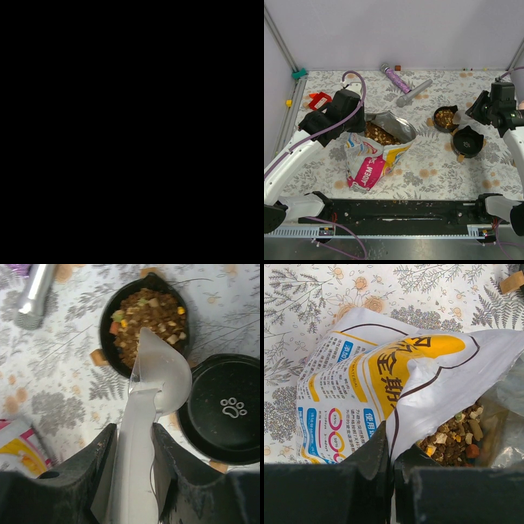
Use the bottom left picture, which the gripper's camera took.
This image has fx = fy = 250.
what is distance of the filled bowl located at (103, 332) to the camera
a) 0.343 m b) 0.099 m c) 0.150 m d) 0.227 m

a

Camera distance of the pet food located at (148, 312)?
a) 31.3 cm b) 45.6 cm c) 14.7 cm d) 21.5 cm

a

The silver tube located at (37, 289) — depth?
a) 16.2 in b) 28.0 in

a

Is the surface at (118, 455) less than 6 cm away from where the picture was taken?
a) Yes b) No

b

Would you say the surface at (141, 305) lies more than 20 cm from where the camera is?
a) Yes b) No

a

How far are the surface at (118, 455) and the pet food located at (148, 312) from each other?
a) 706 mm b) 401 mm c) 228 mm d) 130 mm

c

